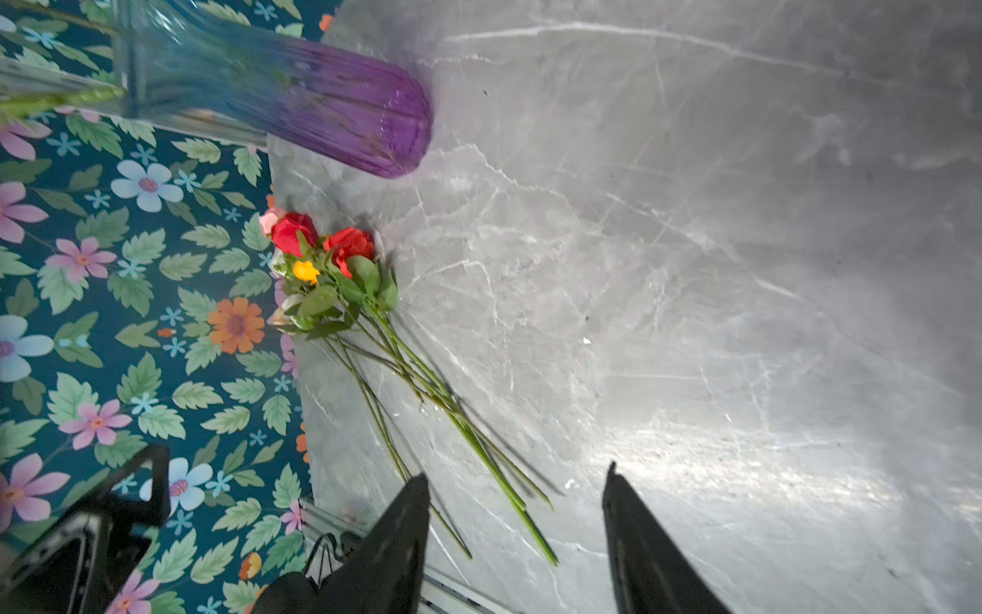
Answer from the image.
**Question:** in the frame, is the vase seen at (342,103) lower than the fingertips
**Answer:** No.

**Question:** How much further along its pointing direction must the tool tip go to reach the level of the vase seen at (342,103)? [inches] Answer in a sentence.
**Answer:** The approach depth from the fingertips to the vase seen at (342,103) is about 11.5 inches.

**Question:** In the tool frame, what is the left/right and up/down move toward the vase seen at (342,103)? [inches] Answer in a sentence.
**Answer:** Along its own axes, the gripper should go toward the vase seen at (342,103) by 5.9 inches left and 3.7 inches up.

